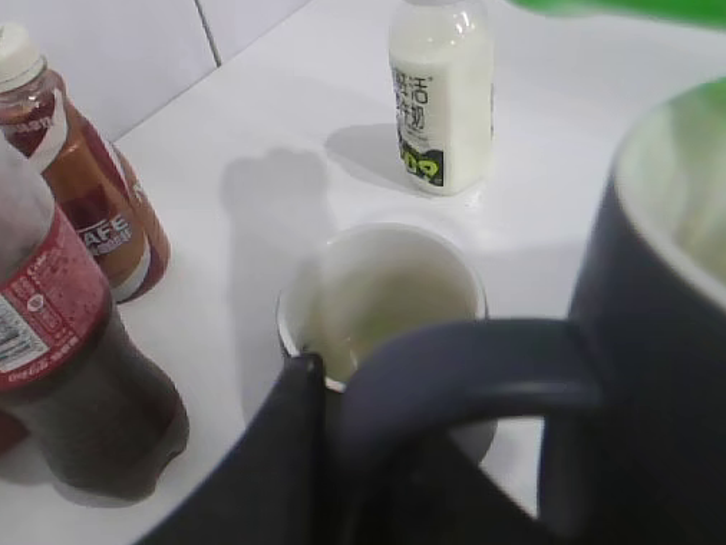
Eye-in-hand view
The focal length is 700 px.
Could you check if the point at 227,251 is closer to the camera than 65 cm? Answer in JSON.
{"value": true}
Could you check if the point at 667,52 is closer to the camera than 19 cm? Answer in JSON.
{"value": false}
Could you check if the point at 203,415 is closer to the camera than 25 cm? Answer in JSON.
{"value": false}
